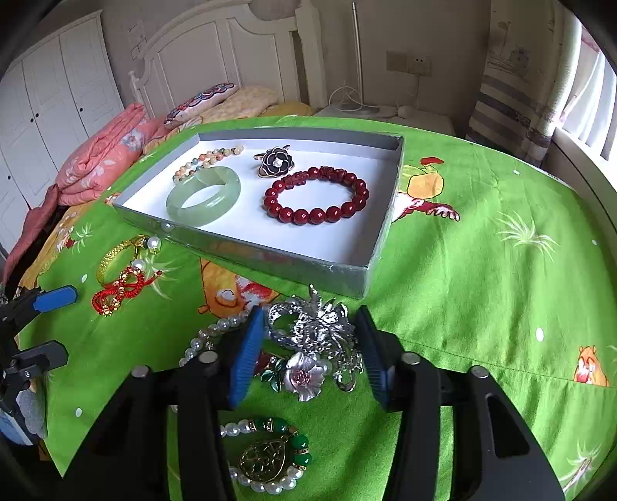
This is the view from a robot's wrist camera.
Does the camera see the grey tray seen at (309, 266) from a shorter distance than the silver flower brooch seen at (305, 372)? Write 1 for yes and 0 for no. 0
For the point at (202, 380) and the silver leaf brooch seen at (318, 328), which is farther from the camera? It's the silver leaf brooch seen at (318, 328).
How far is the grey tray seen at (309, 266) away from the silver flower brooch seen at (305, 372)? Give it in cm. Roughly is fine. I get 5 cm.
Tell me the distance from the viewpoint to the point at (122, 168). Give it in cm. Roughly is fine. 80 cm, roughly.
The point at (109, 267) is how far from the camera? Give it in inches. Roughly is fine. Looks like 7 in.
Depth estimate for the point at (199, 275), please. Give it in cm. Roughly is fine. About 16 cm from the camera.
